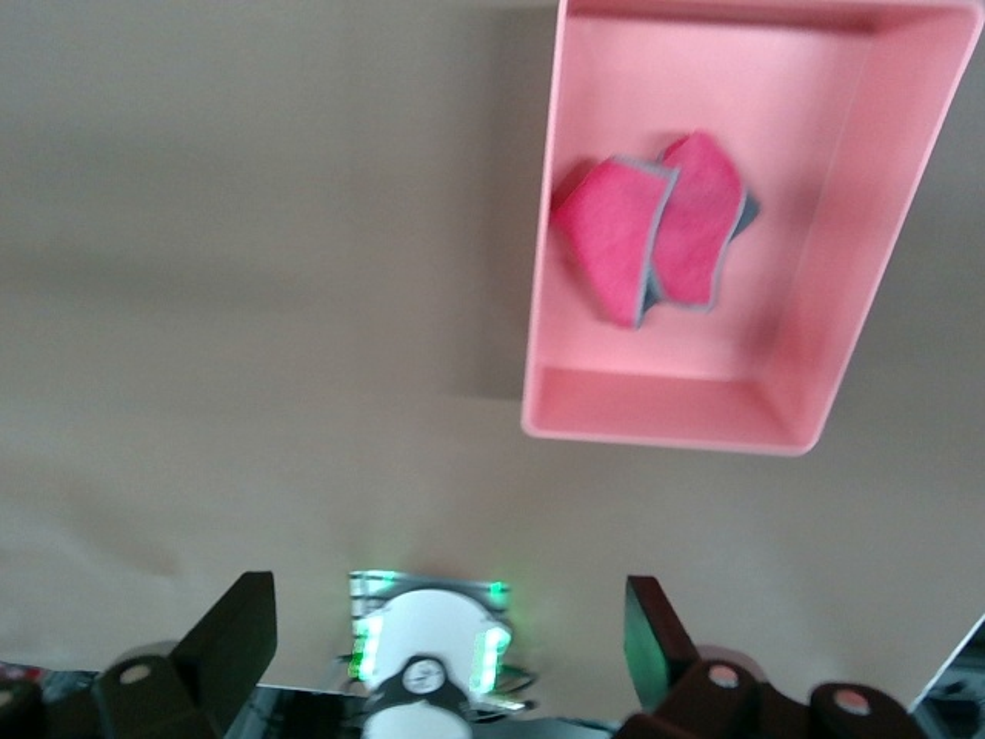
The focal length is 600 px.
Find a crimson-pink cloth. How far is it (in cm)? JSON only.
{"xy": [610, 216], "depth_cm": 46.5}
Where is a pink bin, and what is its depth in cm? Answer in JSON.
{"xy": [825, 96], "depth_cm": 44.7}
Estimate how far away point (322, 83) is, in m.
0.46
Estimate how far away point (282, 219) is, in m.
0.52
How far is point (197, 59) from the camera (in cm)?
45.5
